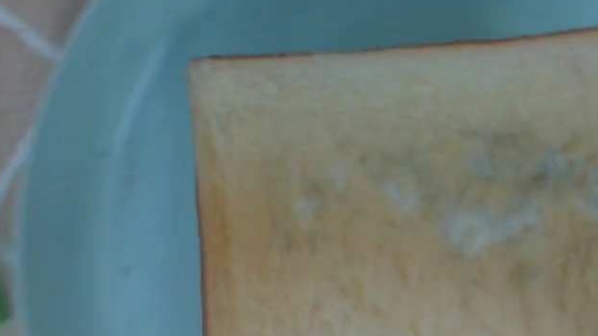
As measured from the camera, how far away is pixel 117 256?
0.225 m

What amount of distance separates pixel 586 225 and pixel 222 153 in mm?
61

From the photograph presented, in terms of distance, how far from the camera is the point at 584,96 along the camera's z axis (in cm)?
11.6

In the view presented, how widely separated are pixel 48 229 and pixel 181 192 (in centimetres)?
3.3

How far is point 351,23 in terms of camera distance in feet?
0.684

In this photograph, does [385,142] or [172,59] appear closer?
[385,142]

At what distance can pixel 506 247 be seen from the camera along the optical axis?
0.123 meters

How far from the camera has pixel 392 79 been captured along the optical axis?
5.27 inches

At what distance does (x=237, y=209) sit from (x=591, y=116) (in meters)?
0.061

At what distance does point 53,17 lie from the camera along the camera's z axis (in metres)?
0.236

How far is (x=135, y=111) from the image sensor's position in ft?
0.729

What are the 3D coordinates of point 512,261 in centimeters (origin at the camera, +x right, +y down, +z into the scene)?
(3.1, 1.4, 12.3)

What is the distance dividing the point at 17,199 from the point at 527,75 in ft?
0.519

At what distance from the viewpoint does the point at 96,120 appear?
0.726 ft

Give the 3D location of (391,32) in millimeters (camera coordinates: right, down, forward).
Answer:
(22, -33, 206)

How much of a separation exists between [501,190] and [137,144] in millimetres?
122

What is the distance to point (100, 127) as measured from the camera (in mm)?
222

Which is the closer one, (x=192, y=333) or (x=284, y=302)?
(x=284, y=302)

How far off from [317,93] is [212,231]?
1.17 inches

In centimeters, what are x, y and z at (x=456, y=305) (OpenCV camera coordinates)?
(2.4, 2.1, 13.1)

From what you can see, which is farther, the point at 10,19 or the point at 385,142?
the point at 10,19
